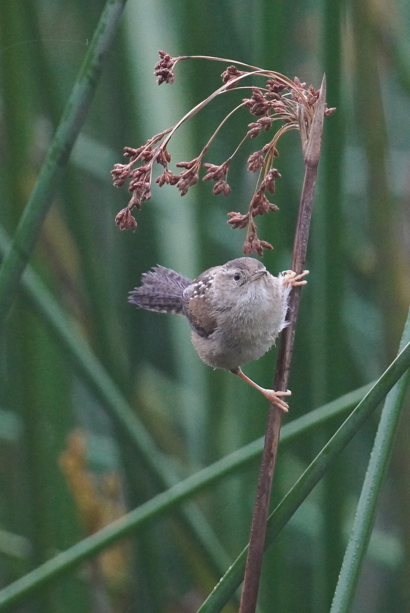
the drooping seed cluster breadth (millimeters) = 104
the marsh wren span across (millimeters) = 59
viewer distance to the marsh wren (millimeters) = 496
camera range to the drooping seed cluster (millimeters) = 422
